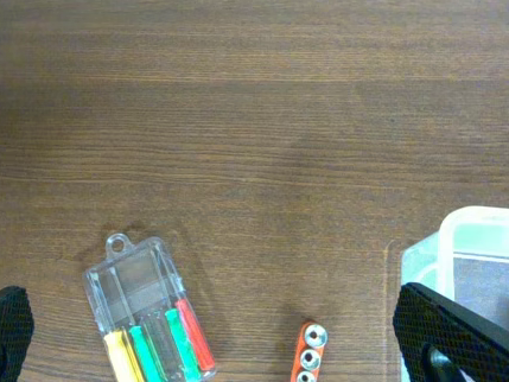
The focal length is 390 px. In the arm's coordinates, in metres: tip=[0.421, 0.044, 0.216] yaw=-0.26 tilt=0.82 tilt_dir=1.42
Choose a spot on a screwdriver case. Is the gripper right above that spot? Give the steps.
Screwdriver case: at (156, 342)
Where the gripper would land: (244, 313)
Error right in the image ≈ -0.070 m
Error up in the image ≈ -0.023 m
Image right, in the arm's axes = (cos(yaw), sin(yaw)) = (cos(-0.26), sin(-0.26)) = (0.966, -0.257)
Image up, in the arm's axes = (-sin(yaw), cos(yaw)) = (0.257, 0.966)
Move = error right × image right + error up × image up = -0.070 × (0.966, -0.257) + (-0.023) × (0.257, 0.966) = (-0.074, -0.004) m
Target = tip + move = (0.421, 0.044) + (-0.074, -0.004) = (0.347, 0.040) m
Length of the move = √((-0.074)² + (-0.004)²) = 0.074 m
Lined up (within 0.02 m)? 0.074 ≥ 0.02, so no
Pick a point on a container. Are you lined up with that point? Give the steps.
Container: at (506, 259)
Where the gripper would land: (244, 313)
Error right in the image ≈ 0.204 m
Error up in the image ≈ 0.041 m
Image right, in the arm's axes = (cos(yaw), sin(yaw)) = (cos(-0.26), sin(-0.26)) = (0.966, -0.257)
Image up, in the arm's axes = (-sin(yaw), cos(yaw)) = (0.257, 0.966)
Move = error right × image right + error up × image up = 0.204 × (0.966, -0.257) + 0.041 × (0.257, 0.966) = (0.208, -0.013) m
Target = tip + move = (0.421, 0.044) + (0.208, -0.013) = (0.629, 0.031) m
Length of the move = √(0.208² + (-0.013)²) = 0.208 m
Lined up (within 0.02 m)? 0.208 ≥ 0.02, so no
